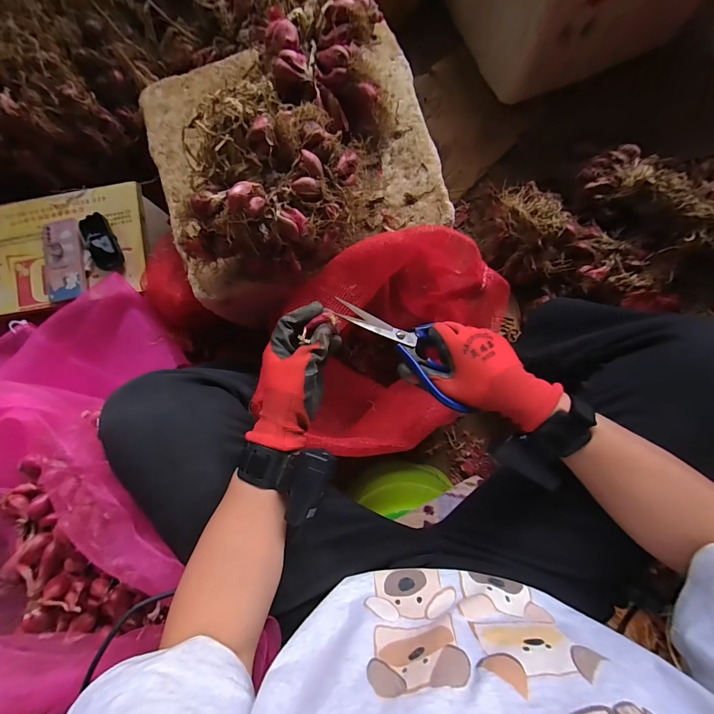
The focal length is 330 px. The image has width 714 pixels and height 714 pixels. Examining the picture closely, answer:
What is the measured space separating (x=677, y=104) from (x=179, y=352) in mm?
1638

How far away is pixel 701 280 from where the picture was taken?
74.5cm

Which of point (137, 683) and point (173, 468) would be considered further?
point (173, 468)

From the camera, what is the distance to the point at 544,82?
2.698ft

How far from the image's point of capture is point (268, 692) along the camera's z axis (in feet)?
0.77

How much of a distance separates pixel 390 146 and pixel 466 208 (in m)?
0.38

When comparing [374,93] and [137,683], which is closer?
[137,683]

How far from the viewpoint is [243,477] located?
1.032 ft

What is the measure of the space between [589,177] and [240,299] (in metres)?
0.82

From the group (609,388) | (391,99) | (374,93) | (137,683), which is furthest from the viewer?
(391,99)

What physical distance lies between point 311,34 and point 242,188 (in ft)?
0.90

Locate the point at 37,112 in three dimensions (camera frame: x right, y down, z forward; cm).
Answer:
(-62.8, -48.1, 64.2)

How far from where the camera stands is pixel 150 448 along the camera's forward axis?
0.32 metres

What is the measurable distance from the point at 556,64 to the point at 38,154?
1.18 meters

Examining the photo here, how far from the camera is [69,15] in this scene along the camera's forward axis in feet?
2.34

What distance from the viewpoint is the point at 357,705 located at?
0.20 metres

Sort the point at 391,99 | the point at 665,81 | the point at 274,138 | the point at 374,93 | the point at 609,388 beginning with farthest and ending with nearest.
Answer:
the point at 665,81
the point at 391,99
the point at 374,93
the point at 274,138
the point at 609,388

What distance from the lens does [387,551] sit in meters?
0.39

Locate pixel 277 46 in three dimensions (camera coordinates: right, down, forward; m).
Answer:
(-0.110, -0.427, 0.449)

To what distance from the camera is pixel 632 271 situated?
0.75 metres

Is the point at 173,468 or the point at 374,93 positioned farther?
the point at 374,93

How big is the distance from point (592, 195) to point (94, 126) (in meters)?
1.12

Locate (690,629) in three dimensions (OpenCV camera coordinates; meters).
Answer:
(0.242, 0.198, 0.237)
